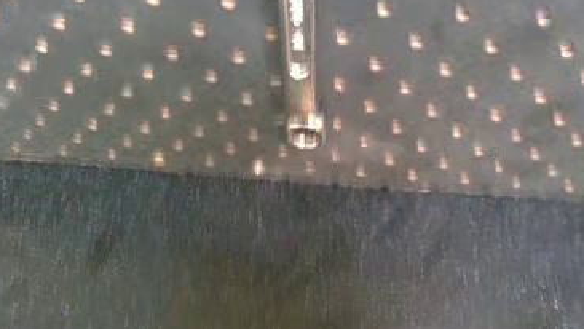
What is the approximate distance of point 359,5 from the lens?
6.91 inches

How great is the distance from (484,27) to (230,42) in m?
0.09

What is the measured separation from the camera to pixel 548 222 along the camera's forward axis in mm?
260

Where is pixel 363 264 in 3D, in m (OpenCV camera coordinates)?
(0.036, 0.050, 0.256)

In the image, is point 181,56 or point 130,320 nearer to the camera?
point 181,56

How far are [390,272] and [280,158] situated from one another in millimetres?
79

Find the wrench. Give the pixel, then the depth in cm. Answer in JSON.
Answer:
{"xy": [295, 27], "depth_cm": 18.6}

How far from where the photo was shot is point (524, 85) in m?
0.20

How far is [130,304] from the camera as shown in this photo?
0.25m

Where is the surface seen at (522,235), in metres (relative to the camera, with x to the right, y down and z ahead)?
(0.118, 0.036, 0.258)

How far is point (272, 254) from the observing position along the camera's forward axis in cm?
26.1

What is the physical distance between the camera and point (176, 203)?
27.7 cm

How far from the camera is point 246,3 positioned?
0.592 feet

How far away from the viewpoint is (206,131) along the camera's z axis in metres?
0.25

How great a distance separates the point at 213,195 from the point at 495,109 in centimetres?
14.7

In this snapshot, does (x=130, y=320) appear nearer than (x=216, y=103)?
No

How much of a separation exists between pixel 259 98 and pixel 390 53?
60 millimetres

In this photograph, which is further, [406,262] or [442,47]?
[406,262]
